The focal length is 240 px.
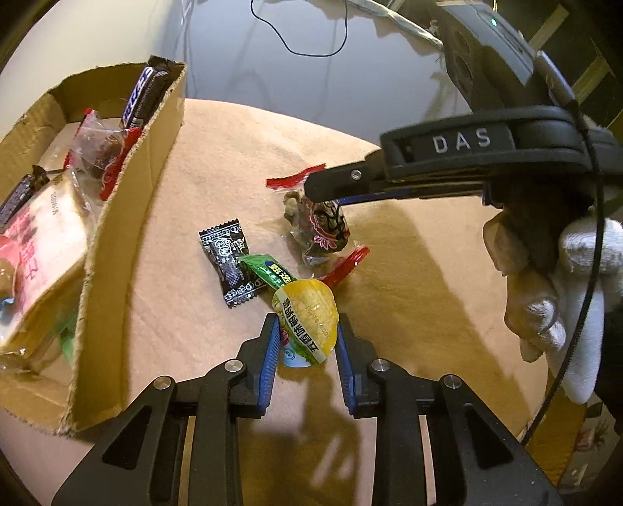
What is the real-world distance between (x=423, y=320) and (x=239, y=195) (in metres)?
0.178

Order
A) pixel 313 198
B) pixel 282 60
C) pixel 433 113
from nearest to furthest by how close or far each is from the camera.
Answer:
pixel 313 198, pixel 282 60, pixel 433 113

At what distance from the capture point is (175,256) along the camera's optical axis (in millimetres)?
134

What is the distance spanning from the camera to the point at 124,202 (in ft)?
0.291

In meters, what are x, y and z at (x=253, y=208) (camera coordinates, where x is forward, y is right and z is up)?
(0.167, -0.038, 0.038)

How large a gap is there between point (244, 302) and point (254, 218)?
59 millimetres

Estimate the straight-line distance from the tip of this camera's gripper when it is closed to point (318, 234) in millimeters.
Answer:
52

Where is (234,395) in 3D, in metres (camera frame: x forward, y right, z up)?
(0.065, -0.023, -0.043)

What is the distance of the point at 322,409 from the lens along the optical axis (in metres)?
0.126

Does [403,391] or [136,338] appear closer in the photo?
[403,391]

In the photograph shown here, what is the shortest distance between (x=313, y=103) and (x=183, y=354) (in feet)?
2.163

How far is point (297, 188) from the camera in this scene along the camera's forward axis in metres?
0.148

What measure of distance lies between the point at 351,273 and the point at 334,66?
564mm

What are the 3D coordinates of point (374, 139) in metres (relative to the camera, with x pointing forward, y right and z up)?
(0.664, 0.213, 0.379)

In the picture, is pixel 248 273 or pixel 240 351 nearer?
pixel 240 351

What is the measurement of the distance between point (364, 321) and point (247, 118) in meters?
0.214

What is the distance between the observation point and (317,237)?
0.464 feet

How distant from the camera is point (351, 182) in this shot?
0.111 metres

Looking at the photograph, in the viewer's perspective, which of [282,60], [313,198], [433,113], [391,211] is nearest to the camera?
[313,198]

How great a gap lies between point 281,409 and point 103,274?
0.379ft

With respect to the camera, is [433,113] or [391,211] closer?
[391,211]

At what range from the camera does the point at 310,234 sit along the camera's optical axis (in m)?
0.143

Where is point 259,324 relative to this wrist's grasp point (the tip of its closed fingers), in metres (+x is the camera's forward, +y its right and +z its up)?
(0.006, -0.028, -0.003)

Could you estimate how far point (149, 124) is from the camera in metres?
0.094

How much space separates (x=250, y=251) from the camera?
6.01 inches

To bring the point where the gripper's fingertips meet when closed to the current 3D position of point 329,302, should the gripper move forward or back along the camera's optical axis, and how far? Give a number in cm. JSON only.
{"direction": "back", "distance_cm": 2.3}

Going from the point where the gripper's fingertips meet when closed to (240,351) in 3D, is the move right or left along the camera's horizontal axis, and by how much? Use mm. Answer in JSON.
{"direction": "left", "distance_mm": 25}
